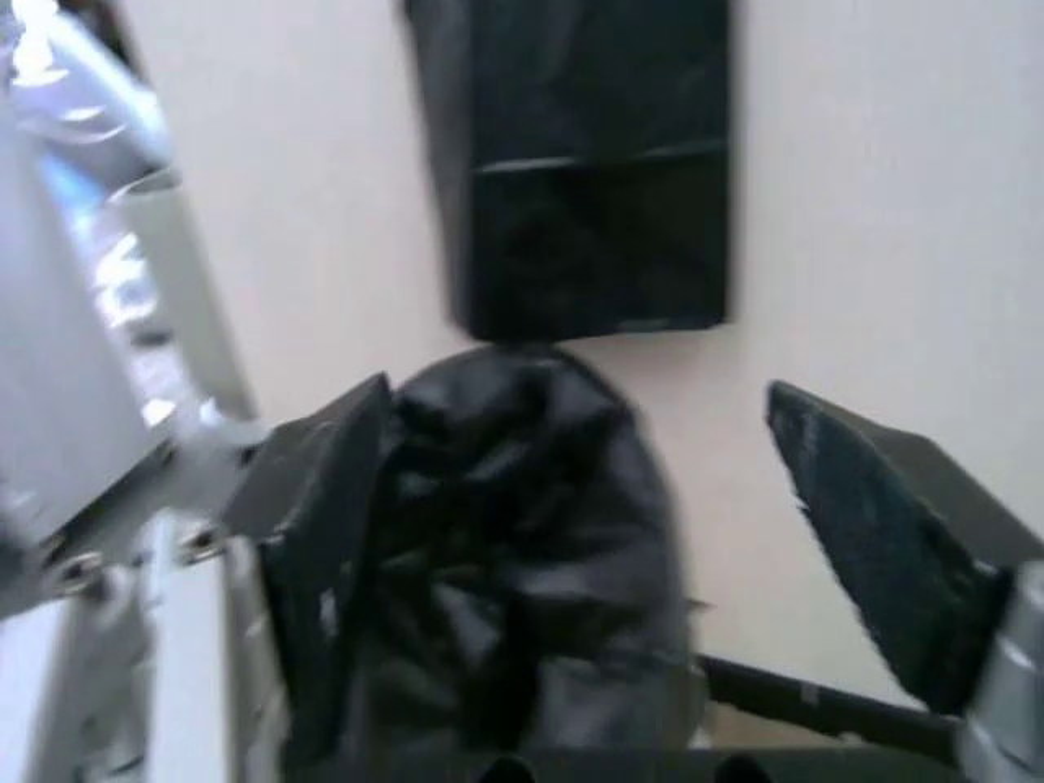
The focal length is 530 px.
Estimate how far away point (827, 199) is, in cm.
36.5
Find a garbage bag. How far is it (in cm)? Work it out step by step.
Position in the image: (578, 113)
Endpoints: (431, 170), (728, 170)
Apparent size = 728 - 431 = 297 px
Real size ≈ 24.9 cm
Distance = focal length * real size / apparent size = 530 * 24.9 / 297 = 44.4 cm
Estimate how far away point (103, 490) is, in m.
1.070
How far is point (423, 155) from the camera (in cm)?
49.6
